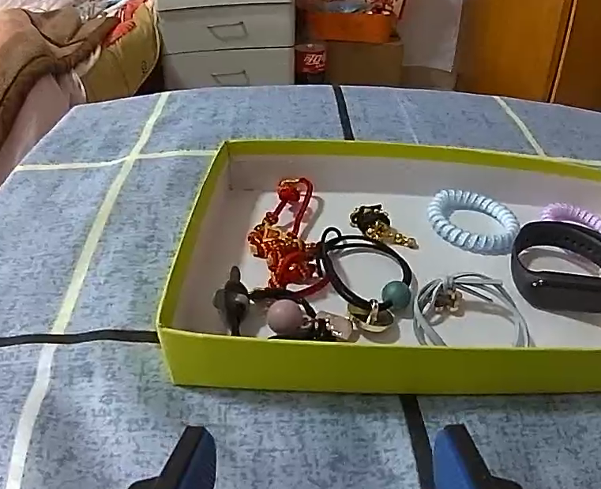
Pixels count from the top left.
1. Measure how far the point at <571, 287> and the point at <329, 291> are from each other. [cm]
About 11.6cm.
2. How far does the camera sit from the point at <202, 433> (cm)?
About 10.6cm.
3. Is the separation between the point at <185, 256> and the camera under 9.4cm? (Y/N)
N.
4. Say whether the point at <471, 47> sits closer to the lens than the point at <91, 375> does. (Y/N)
N.
5. Farther one, the point at <330, 189> or the point at <329, 291>?
The point at <330, 189>.
6. Find the depth of the point at <571, 287>. [cm]
About 20.3cm.
7. Kindly provide the distance between the point at <330, 189> and the point at <471, 47>. [cm]
About 151.4cm.
